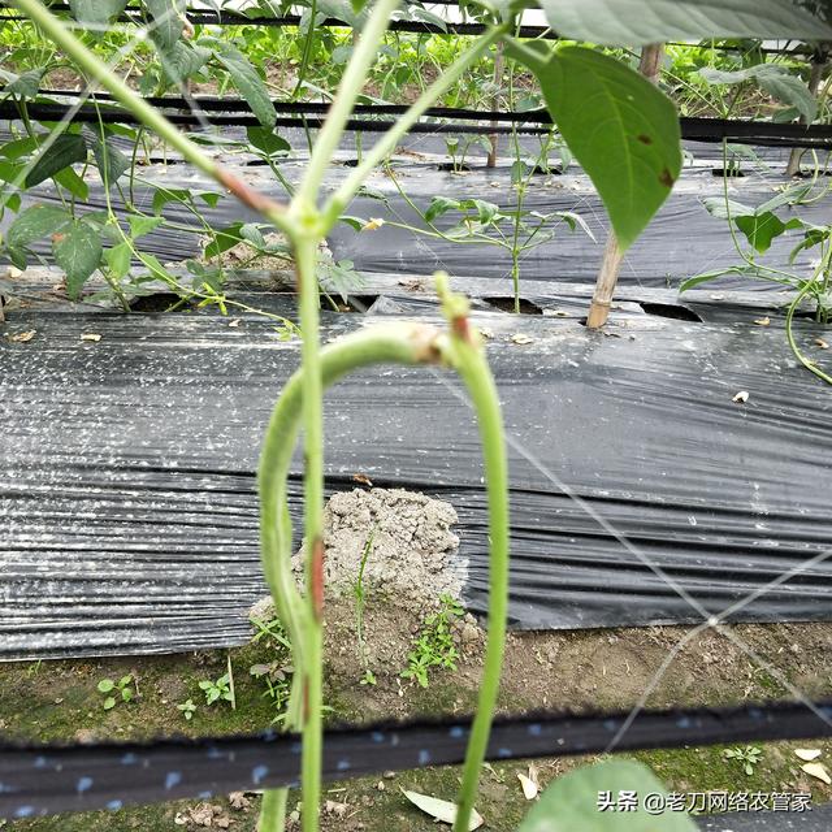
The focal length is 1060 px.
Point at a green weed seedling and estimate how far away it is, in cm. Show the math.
Position in the image: (434, 642)
Opposite edges: (416, 681), (454, 598)
Size in pixels = sqrt((454 - 416)^2 + (681 - 598)^2) = 91 px
Actual size ≈ 7.9 cm
Distance = focal length * actual size / size in pixels = 1060 * 7.9 / 91 = 92.0 cm
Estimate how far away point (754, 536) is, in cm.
96.3
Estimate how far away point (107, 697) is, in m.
0.86
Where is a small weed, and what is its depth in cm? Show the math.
Position in the image: (362, 597)
Opposite edges: (362, 683), (376, 524)
Size in pixels = sqrt((376 - 362)^2 + (683 - 524)^2) = 160 px
Actual size ≈ 13.4 cm
Distance = focal length * actual size / size in pixels = 1060 * 13.4 / 160 = 88.8 cm
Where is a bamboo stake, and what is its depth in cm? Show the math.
Position in the image: (612, 243)
Opposite edges: (597, 326), (654, 43)
Size in pixels = sqrt((654 - 597)^2 + (326 - 43)^2) = 289 px
Actual size ≈ 33.3 cm
Distance = focal length * actual size / size in pixels = 1060 * 33.3 / 289 = 122.1 cm
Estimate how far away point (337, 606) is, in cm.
92.0
